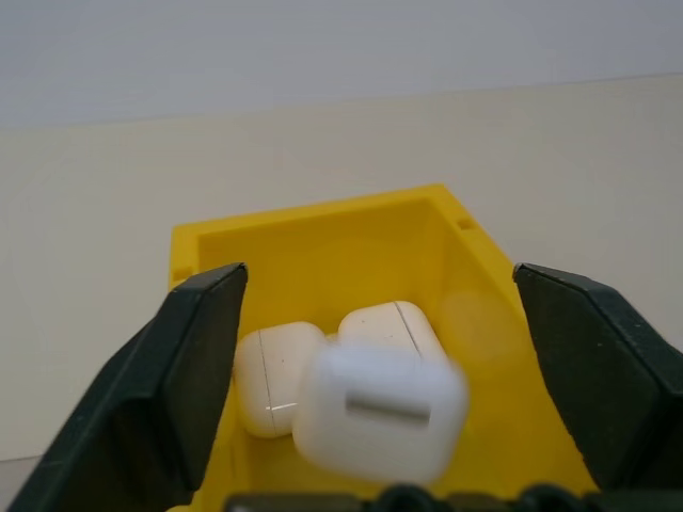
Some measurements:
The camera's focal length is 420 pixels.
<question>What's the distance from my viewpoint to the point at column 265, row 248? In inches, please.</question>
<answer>6.8 in from the camera.</answer>
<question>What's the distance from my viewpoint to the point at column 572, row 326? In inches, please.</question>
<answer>Around 3.1 in.</answer>
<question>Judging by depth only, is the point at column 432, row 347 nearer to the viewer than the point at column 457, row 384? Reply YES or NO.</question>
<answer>NO</answer>
